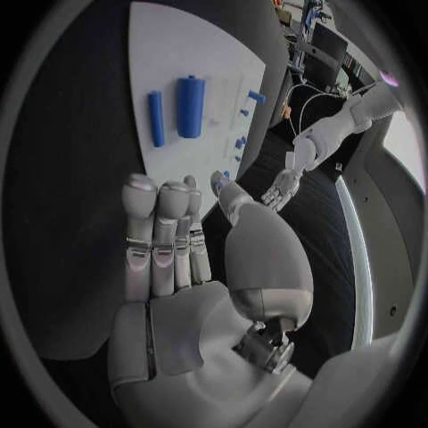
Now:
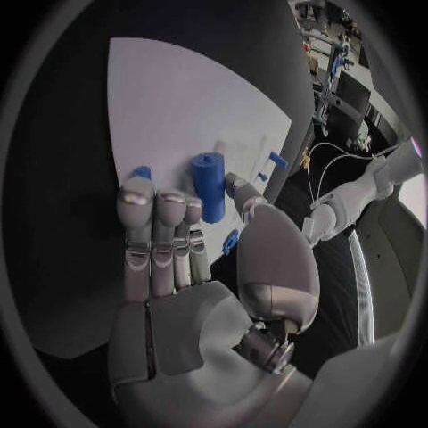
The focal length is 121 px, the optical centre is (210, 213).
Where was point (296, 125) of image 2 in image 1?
[271, 68]
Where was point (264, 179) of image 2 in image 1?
[246, 114]
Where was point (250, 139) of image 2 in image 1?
[230, 77]
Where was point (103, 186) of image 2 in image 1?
[121, 112]
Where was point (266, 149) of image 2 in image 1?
[245, 88]
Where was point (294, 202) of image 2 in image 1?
[279, 152]
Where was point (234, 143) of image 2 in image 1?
[219, 79]
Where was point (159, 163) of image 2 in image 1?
[165, 91]
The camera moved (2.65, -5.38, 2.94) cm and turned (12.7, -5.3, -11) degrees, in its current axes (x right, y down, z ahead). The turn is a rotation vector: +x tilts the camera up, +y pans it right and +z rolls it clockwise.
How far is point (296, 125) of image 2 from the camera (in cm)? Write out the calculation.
Same point in image 1: (271, 68)
Lens distortion: too large to triangulate
Depth ≈ 30.2 cm
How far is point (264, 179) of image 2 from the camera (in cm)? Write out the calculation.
Same point in image 1: (246, 114)
Lens distortion: too large to triangulate
Depth ≈ 23.5 cm
